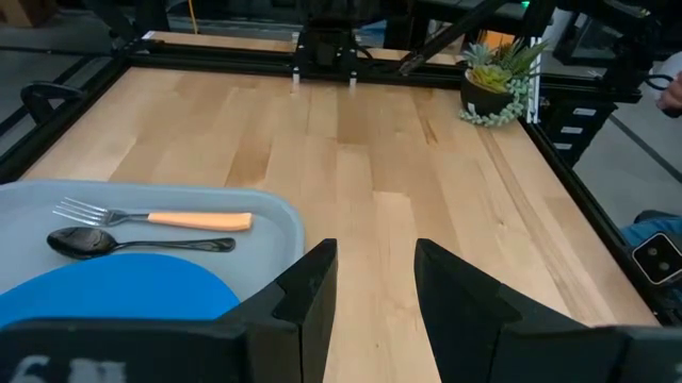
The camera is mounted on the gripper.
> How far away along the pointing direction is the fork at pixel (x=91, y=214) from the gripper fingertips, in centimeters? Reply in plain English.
The fork at pixel (x=91, y=214) lies ahead of the gripper tips, along the gripper axis, by 25.6 centimeters.
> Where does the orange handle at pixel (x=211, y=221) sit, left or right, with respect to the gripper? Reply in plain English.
Aligning the TCP with the orange handle at pixel (x=211, y=221) requires a shift to the left.
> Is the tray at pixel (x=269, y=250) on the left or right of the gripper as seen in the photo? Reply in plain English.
In this image, the tray at pixel (x=269, y=250) sits on the gripper's left.
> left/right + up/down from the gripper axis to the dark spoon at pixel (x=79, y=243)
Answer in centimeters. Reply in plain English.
Aligning the claw with the dark spoon at pixel (x=79, y=243) in the end effector's frame takes 27.5 centimeters left and 10.6 centimeters down.
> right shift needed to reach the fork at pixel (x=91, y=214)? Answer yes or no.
no
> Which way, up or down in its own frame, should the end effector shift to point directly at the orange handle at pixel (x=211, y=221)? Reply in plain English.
To aim directly at the orange handle at pixel (x=211, y=221), the end effector must shift, in its own frame, down.
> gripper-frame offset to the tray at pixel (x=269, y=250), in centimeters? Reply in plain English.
The TCP reaches the tray at pixel (x=269, y=250) after a tool-frame translation of 9.2 centimeters left, 12.8 centimeters down and 23.4 centimeters forward.
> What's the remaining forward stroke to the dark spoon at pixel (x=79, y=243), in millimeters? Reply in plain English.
The fingertips would draw even with the dark spoon at pixel (x=79, y=243) after a forward move of 206 millimeters.
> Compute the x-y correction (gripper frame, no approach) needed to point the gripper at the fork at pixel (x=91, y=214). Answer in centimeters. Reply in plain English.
In the end effector's frame, pointing the fingers straight at the fork at pixel (x=91, y=214) calls for a shift of 29.5 centimeters left and 9.6 centimeters down.
